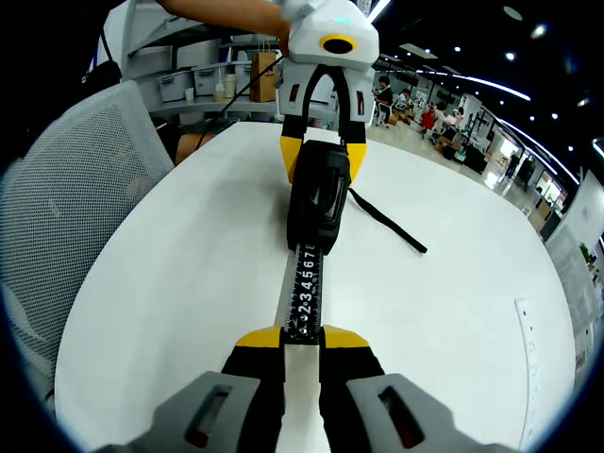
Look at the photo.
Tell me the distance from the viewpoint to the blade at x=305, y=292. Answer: The camera is 139 mm from the blade at x=305, y=292.
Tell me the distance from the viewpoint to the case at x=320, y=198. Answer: The camera is 153 mm from the case at x=320, y=198.
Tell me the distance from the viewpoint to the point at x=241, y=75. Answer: The camera is 834 mm from the point at x=241, y=75.
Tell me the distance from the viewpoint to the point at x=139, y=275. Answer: The camera is 139 mm from the point at x=139, y=275.
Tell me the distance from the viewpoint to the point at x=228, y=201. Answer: The camera is 228 mm from the point at x=228, y=201.
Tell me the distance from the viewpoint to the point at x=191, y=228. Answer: The camera is 190 mm from the point at x=191, y=228.
